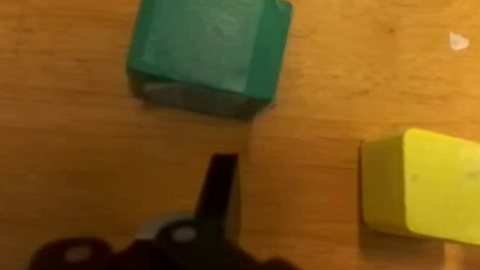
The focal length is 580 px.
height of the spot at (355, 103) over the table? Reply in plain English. It's 0.0 centimetres up.
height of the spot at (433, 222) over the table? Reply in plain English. It's 3.2 centimetres up.
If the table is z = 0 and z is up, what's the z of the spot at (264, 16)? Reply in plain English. Its height is 4.1 centimetres.
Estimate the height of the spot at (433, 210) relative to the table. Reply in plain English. It's 3.2 centimetres up.
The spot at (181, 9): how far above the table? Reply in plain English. Its height is 4.1 centimetres.
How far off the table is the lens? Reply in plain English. It's 18.4 centimetres up.
